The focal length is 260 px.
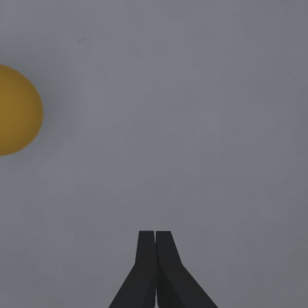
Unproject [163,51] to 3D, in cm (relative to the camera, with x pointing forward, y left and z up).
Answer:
(21.6, -0.8, 8.5)

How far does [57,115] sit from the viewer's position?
22.0cm

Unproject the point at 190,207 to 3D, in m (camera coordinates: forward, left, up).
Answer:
(0.261, -0.036, -0.053)

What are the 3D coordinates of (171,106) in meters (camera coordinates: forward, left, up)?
(0.230, -0.015, 0.042)

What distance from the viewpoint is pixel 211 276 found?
289mm

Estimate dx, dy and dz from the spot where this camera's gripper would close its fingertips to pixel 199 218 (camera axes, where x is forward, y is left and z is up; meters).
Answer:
(0.136, -0.045, -0.018)

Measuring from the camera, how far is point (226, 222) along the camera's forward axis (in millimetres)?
271

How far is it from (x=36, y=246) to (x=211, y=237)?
17.8 centimetres

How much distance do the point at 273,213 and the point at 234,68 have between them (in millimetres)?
150

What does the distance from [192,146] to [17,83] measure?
0.499ft

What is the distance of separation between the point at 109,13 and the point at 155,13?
36 millimetres

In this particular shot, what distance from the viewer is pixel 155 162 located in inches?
9.57

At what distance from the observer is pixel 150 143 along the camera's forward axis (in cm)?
23.7

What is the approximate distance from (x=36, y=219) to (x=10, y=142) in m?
0.107

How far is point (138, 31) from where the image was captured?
0.209 metres

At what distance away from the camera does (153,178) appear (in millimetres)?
248

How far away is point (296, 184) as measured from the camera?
26.7 cm

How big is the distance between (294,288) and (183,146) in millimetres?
216

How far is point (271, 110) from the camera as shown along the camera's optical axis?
242 millimetres
